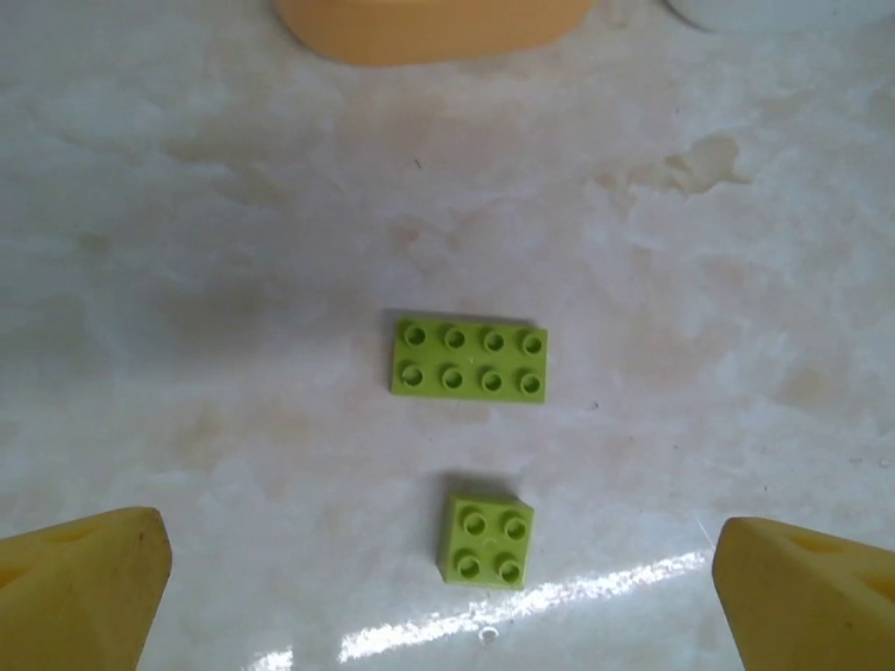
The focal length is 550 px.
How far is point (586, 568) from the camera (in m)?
0.235
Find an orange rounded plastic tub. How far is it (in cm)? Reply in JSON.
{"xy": [350, 31], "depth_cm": 19.9}
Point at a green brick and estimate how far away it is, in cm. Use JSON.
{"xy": [445, 359], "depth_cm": 22.0}
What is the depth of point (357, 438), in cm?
22.4
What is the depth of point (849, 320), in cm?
26.5
